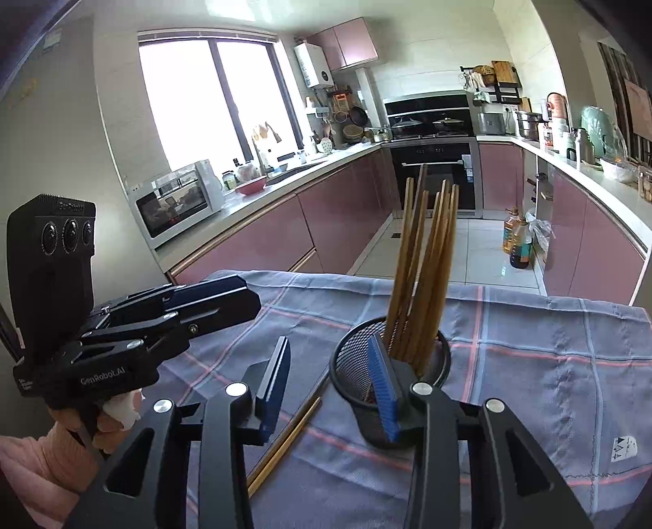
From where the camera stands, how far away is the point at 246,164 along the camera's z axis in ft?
4.629

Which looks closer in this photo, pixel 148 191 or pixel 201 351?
pixel 201 351

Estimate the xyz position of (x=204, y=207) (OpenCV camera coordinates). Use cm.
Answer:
(-49.8, -30.2, 90.1)

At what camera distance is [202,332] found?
0.112 m

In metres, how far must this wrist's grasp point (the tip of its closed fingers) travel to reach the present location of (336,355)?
0.060

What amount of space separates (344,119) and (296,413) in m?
2.829

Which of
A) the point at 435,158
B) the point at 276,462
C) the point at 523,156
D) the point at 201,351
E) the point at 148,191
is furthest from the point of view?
the point at 435,158

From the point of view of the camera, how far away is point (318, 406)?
9.80 inches

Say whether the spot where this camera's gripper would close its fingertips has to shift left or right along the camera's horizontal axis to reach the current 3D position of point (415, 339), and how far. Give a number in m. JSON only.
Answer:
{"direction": "right", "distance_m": 0.065}

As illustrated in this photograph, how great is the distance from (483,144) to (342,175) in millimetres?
1294

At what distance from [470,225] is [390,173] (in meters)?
0.881

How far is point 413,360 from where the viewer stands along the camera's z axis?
0.174 meters

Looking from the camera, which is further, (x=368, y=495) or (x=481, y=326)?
(x=481, y=326)

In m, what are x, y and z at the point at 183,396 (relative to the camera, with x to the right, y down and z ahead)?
(-0.211, 0.168, 0.296)

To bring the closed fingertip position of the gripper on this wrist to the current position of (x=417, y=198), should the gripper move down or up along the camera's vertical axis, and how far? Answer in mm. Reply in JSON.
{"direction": "up", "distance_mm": 99}

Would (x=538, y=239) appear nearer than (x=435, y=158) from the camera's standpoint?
Yes

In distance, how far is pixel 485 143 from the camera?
153.7 cm

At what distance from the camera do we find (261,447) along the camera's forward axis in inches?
8.57

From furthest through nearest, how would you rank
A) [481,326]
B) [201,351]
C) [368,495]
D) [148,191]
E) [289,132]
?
[289,132] → [148,191] → [201,351] → [481,326] → [368,495]

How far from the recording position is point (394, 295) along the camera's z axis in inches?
7.38

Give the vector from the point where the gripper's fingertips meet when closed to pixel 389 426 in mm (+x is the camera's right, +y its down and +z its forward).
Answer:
(20, 12, -58)

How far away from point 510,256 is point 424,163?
111.8 centimetres

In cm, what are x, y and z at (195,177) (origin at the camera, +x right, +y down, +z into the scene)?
(-51.9, -41.4, 83.3)

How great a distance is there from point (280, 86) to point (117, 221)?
2208 millimetres

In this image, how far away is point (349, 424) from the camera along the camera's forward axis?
221 millimetres

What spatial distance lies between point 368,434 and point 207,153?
1.747 m

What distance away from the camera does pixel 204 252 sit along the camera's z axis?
77.1cm
